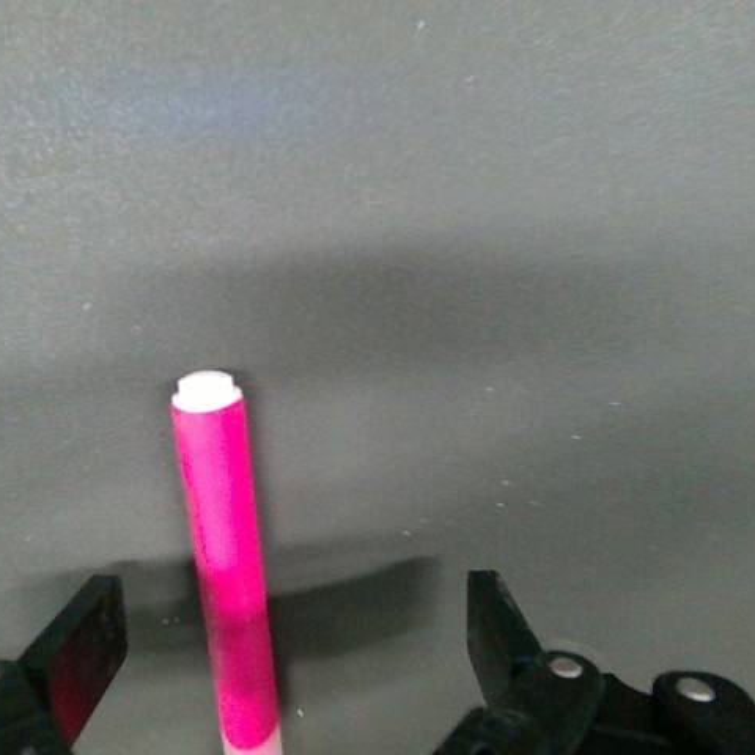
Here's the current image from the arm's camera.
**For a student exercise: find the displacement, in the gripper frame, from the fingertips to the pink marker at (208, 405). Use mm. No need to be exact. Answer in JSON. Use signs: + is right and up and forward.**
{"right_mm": -18, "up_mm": 60, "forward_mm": -25}

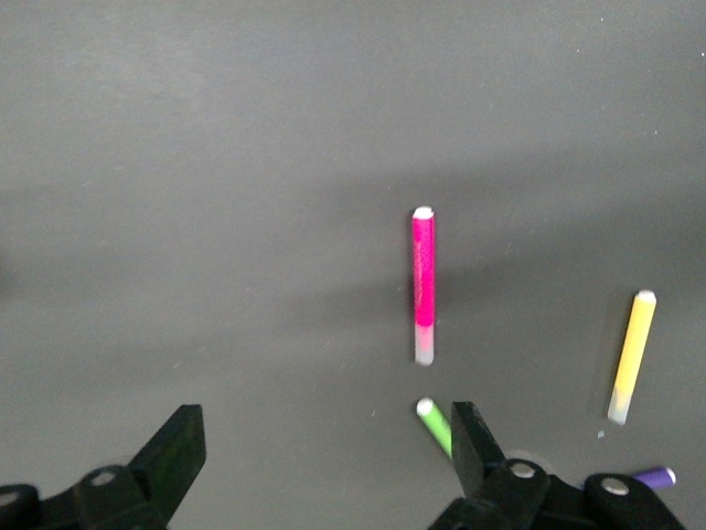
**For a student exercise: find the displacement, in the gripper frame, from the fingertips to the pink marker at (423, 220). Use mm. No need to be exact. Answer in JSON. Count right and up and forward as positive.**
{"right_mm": 60, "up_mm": 85, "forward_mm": 165}

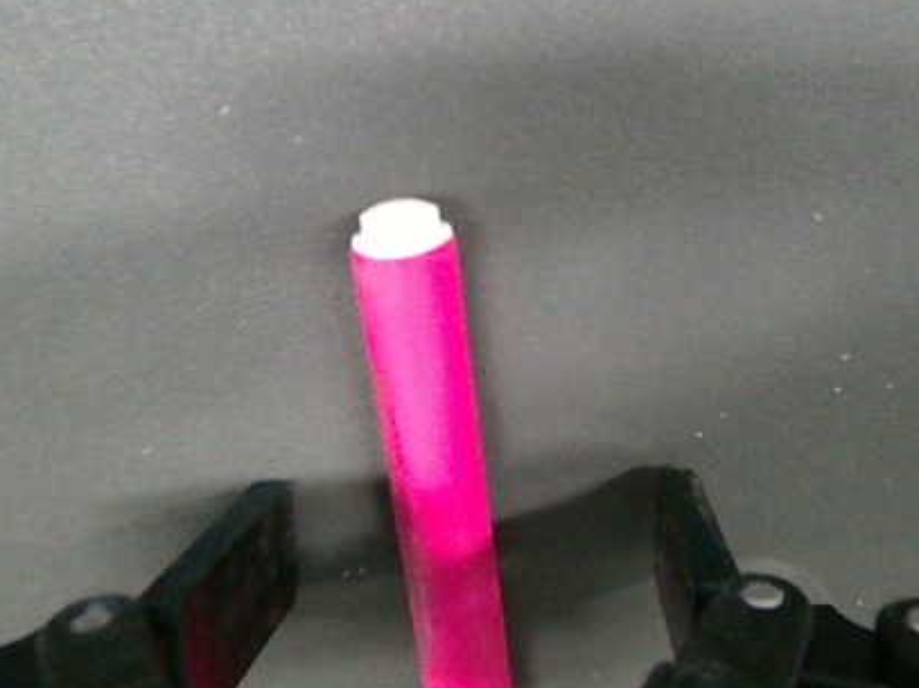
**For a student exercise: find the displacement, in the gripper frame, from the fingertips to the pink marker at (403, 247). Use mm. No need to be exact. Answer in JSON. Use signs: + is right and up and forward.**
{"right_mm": -8, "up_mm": 61, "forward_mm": -33}

